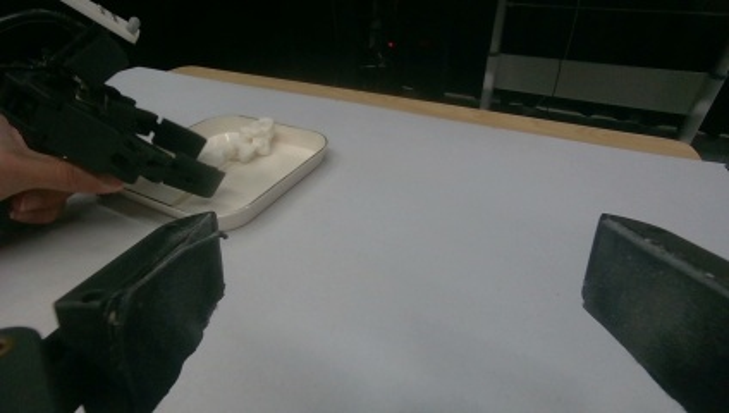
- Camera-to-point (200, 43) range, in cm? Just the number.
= 120
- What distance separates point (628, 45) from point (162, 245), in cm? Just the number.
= 179
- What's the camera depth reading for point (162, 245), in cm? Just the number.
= 7
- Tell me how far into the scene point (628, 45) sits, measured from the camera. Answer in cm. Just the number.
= 139
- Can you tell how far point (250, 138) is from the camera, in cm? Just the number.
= 37
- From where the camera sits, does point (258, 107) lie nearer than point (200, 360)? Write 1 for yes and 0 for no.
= 0
